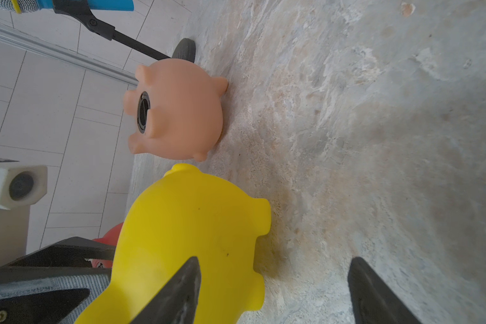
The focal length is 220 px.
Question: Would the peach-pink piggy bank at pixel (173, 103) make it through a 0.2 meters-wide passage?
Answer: Yes

